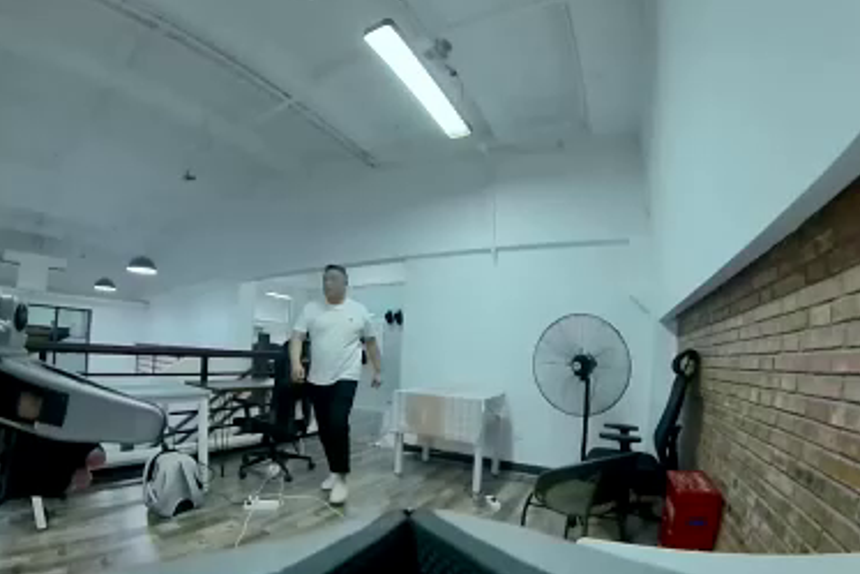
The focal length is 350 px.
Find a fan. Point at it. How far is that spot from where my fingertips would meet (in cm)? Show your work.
Where the fingertips would meet: pixel (395, 496), depth ≈ 10.7 cm
Fan: pixel (584, 365), depth ≈ 243.5 cm
Ahead = object depth − fingertip depth = 243.5 − 10.7 = 232.8 cm
Right of the fingertips ≈ 125.1 cm
Down from the fingertips ≈ 18.9 cm
Straight-line distance = √(ahead² + right² + down²) = √(232.8² + 125.1² + 18.9²) = 265.0 cm
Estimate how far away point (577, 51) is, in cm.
185.7
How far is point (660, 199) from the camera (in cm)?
201.2
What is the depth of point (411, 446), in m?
3.399
